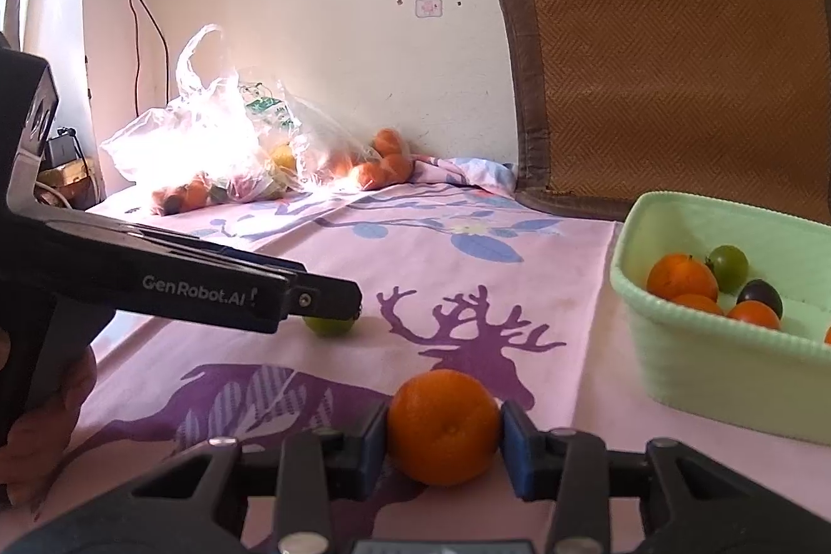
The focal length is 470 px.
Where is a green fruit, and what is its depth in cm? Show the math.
Location: (327, 327)
Opposite edges: (308, 326), (350, 328)
Size in pixels = sqrt((350 - 308)^2 + (328 - 326)^2) = 42 px
Physical size: about 2.1 cm
Depth = focal length * physical size / size in pixels = 470 * 2.1 / 42 = 23.5 cm
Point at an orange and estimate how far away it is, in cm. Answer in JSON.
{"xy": [442, 415], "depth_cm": 12.3}
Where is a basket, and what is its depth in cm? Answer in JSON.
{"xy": [786, 384], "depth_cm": 12.7}
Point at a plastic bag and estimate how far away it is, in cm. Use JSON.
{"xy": [195, 152], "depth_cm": 48.1}
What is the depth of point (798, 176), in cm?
35.4
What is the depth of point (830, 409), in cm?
12.2
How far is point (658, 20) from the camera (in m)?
0.358
